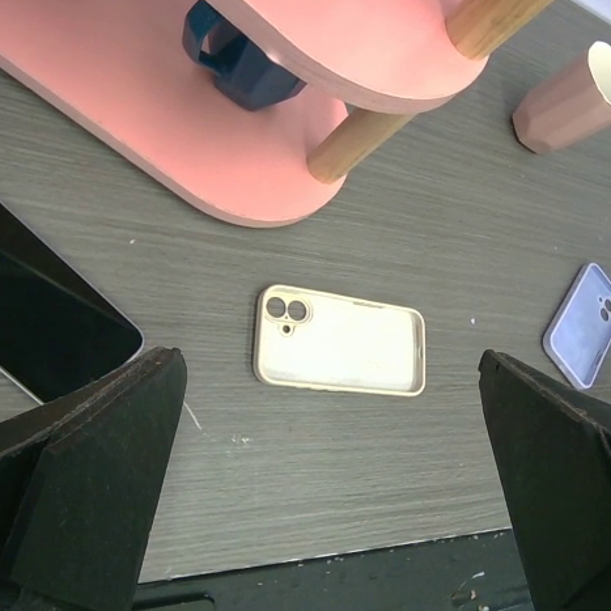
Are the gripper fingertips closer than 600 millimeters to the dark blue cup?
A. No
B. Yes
B
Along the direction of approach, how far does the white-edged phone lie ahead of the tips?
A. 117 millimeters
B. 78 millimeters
A
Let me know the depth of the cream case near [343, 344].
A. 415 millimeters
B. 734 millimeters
A
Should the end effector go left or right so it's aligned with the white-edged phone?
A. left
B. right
A
